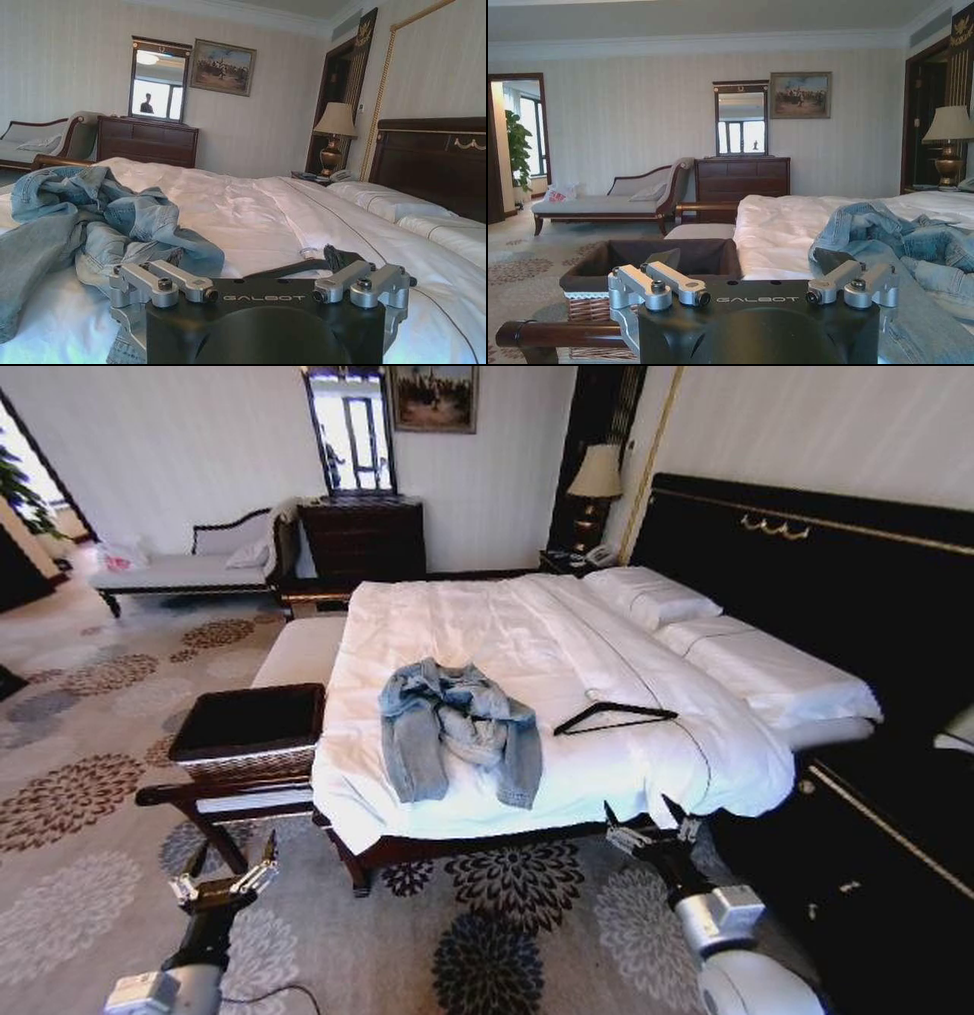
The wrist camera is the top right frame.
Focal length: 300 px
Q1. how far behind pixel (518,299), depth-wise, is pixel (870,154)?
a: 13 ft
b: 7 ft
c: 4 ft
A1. b

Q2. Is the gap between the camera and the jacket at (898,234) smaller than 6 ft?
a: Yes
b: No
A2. a

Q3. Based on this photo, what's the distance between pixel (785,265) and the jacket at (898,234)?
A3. 1 ft

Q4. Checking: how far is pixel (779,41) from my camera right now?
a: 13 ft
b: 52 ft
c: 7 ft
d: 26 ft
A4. a

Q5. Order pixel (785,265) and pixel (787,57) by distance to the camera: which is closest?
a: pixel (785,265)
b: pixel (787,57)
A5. a

